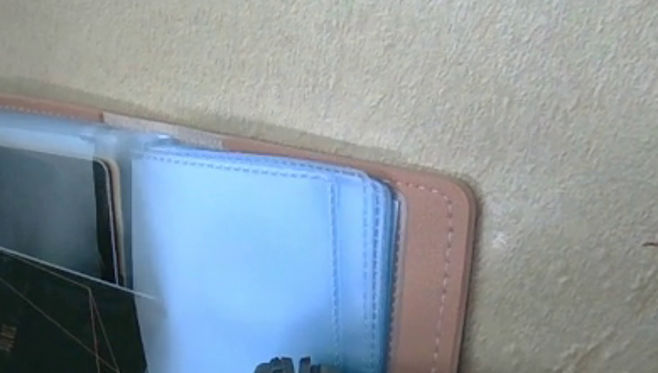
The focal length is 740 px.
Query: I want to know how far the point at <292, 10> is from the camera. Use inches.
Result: I'd estimate 5.8in.
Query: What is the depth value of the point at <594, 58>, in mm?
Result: I'd say 115mm.
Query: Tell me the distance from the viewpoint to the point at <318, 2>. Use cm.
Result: It's roughly 14.3cm from the lens.
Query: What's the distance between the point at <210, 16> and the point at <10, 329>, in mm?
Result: The distance is about 93mm.
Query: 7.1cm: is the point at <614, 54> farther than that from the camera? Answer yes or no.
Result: yes
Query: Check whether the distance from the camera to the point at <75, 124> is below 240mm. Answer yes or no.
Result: yes
